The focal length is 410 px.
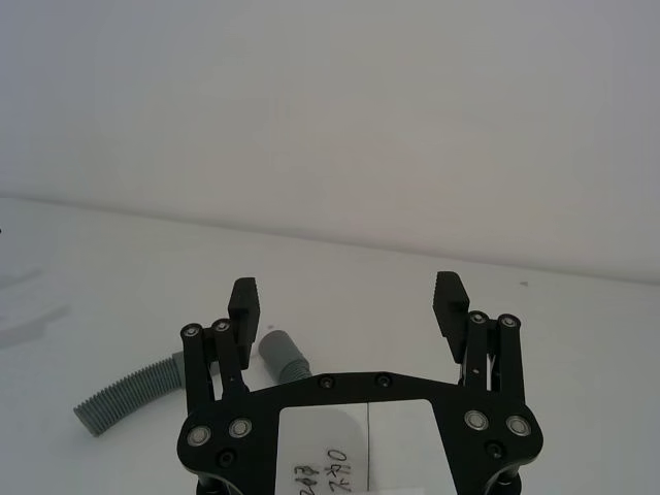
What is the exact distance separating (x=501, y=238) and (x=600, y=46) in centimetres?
19.2

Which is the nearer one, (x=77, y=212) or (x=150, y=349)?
(x=150, y=349)

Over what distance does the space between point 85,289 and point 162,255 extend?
0.264ft

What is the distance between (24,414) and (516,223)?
17.85 inches

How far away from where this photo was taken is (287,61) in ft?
1.28

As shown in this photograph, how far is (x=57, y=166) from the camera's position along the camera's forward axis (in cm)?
50.6

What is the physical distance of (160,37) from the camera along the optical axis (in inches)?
16.03

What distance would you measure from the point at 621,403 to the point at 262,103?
41.3 centimetres

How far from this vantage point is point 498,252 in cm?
44.5

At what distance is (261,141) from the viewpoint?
0.44 metres

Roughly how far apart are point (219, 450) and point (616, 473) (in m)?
0.29

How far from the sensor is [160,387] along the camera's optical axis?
0.947 feet

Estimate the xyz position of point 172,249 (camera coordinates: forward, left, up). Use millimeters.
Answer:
(445, 175, -2)

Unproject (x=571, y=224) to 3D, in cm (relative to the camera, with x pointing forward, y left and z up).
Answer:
(41.4, -24.7, 2.4)

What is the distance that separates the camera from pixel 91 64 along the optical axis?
0.43 metres

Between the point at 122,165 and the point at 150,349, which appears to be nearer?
the point at 150,349

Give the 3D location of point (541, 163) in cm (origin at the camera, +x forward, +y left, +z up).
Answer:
(38.5, -20.0, 8.0)

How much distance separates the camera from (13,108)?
47.0 centimetres

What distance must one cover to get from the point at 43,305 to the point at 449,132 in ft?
1.33

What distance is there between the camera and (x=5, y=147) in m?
0.50
